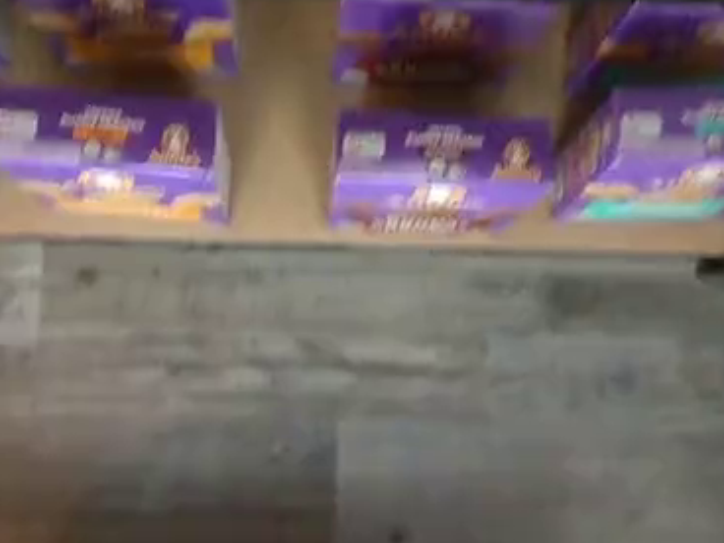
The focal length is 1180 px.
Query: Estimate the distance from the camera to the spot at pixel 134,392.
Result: 98.2 cm
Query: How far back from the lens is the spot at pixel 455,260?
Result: 100.9 cm
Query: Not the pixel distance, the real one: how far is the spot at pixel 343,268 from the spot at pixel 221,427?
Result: 16.7 cm
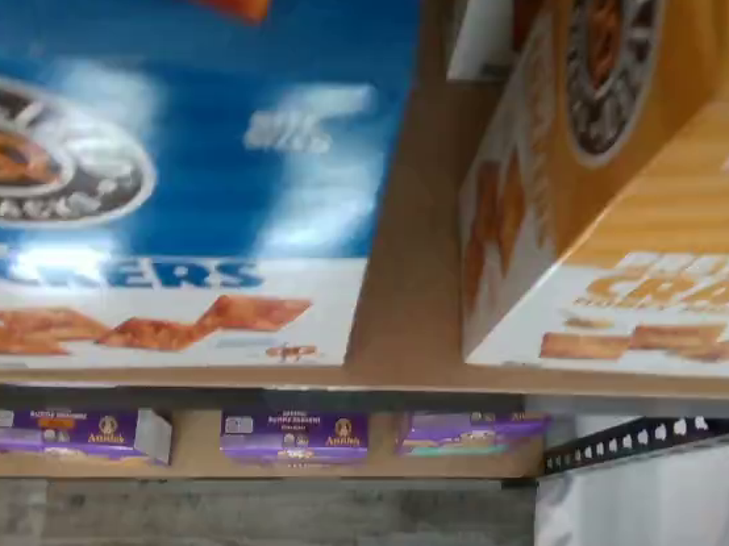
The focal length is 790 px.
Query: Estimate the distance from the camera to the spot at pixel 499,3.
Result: 29.4 cm
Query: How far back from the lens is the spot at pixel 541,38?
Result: 21.1 cm
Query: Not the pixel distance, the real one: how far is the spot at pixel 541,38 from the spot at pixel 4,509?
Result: 95.3 cm
